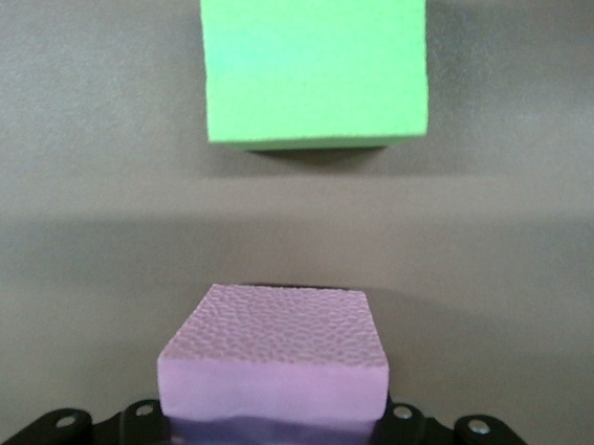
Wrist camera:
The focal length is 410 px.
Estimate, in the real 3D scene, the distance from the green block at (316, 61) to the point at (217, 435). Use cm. 10.1
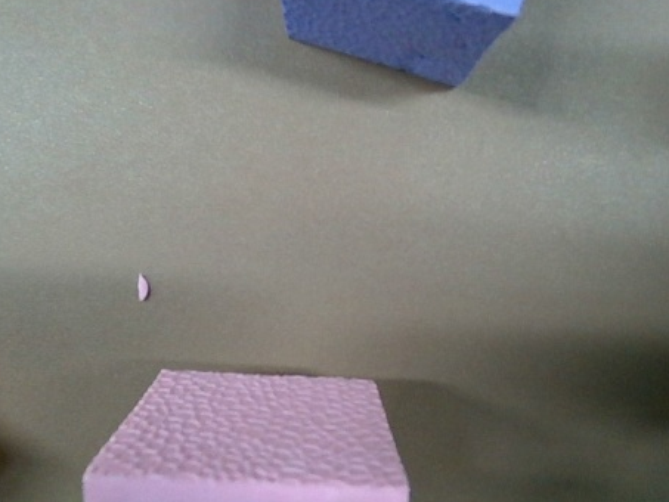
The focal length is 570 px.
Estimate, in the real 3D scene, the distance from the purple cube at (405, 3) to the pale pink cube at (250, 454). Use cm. 11.1
